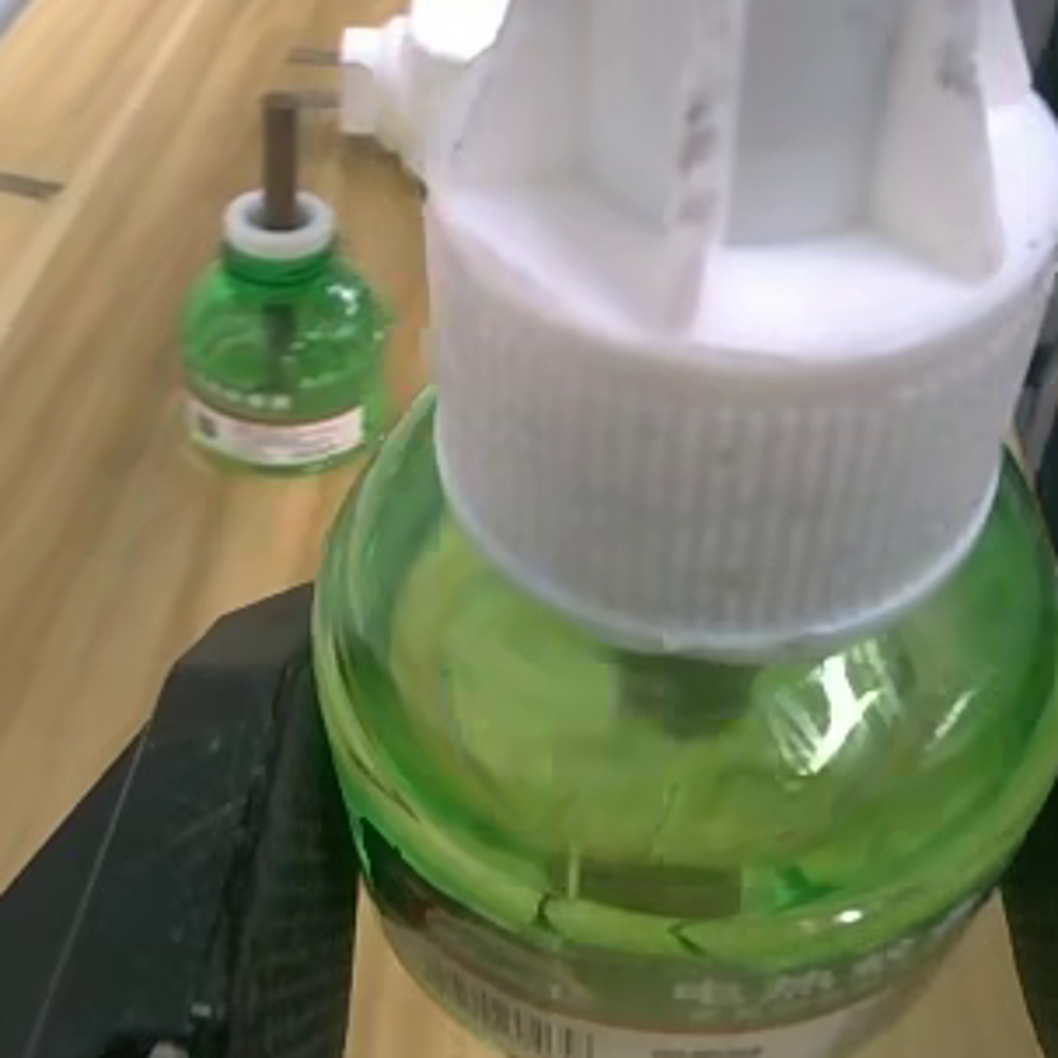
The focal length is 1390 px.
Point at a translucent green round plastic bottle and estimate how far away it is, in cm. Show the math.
Pixel: (679, 878)
Edge pixels: (331, 722), (1038, 807)
Span in the image = √((1038 - 331)² + (807 - 722)²) = 712 px
True span ≈ 3.7 cm
Distance = focal length · true span / span in the image = 1390 · 3.7 / 712 = 7.2 cm
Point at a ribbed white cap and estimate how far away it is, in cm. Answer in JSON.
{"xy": [748, 190], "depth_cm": 5.5}
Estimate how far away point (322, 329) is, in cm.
27.2
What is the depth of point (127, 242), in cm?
34.4
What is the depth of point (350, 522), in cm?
7.4
